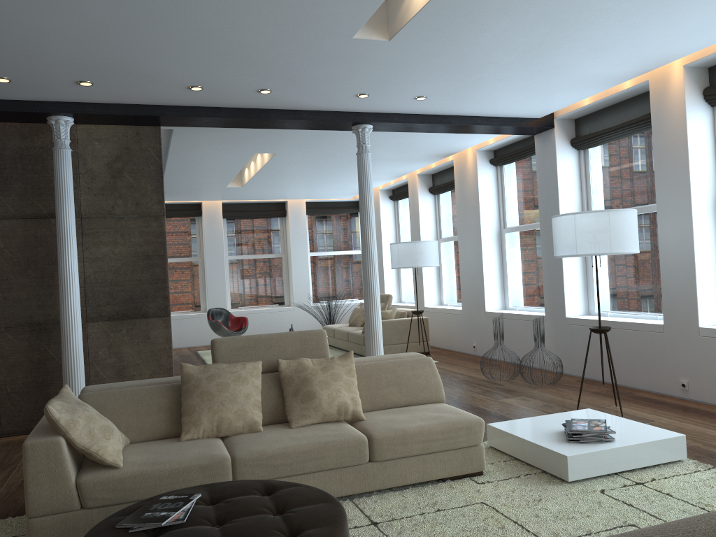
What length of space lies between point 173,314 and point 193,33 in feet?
31.5

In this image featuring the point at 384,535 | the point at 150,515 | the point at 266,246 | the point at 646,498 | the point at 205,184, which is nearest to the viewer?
the point at 150,515

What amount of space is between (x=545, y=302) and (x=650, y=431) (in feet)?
11.9

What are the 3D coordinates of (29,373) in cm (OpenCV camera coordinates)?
(-306, 98, 576)

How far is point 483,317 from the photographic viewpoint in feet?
29.4

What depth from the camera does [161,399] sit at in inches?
150

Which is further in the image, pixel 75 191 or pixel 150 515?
pixel 75 191

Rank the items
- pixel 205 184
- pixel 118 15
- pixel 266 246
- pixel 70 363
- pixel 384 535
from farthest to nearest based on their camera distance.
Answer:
pixel 266 246 > pixel 205 184 > pixel 70 363 > pixel 118 15 > pixel 384 535

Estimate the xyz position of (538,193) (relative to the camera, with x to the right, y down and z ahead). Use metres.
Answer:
(2.21, -0.92, 7.61)

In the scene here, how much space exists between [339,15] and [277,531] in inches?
123

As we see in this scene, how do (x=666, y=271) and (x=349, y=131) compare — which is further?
(x=349, y=131)

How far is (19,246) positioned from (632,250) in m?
5.45

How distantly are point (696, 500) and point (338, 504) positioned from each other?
6.55 feet

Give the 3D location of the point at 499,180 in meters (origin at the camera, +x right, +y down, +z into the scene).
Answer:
(2.05, -1.28, 8.99)

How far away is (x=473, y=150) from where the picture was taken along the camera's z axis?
9016mm

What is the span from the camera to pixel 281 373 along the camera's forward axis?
403cm

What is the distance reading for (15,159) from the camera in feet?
18.9

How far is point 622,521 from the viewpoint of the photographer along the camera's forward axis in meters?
3.06

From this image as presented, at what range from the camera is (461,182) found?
940 cm

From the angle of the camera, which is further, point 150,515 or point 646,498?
point 646,498

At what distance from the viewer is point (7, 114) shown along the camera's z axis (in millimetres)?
5464

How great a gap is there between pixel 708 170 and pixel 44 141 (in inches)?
241

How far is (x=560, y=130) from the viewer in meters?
7.27
